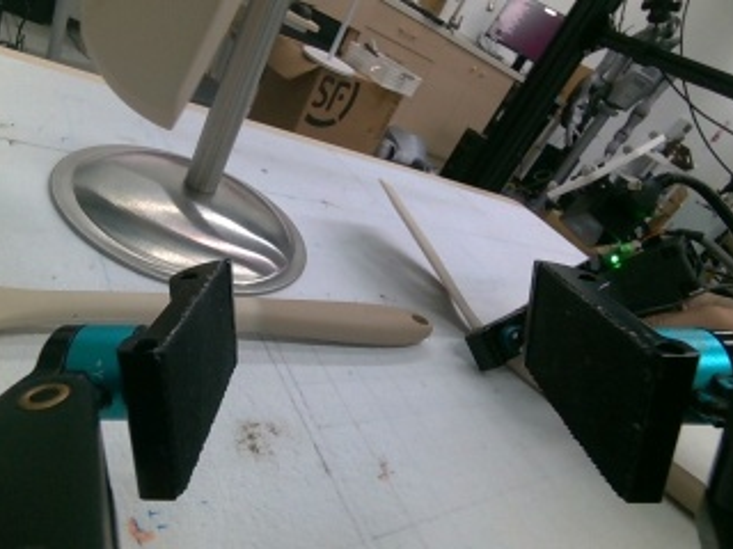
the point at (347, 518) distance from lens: 17.7 cm
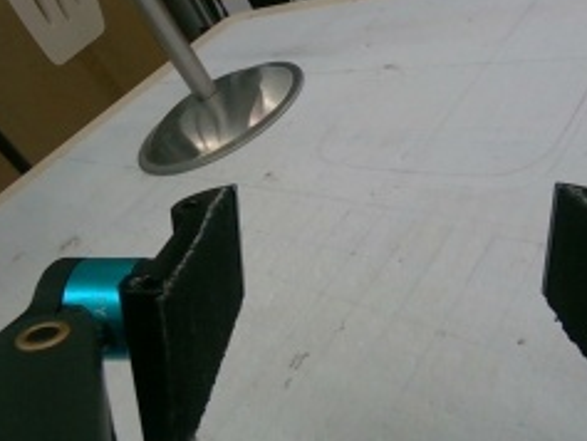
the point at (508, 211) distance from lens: 21.5 cm
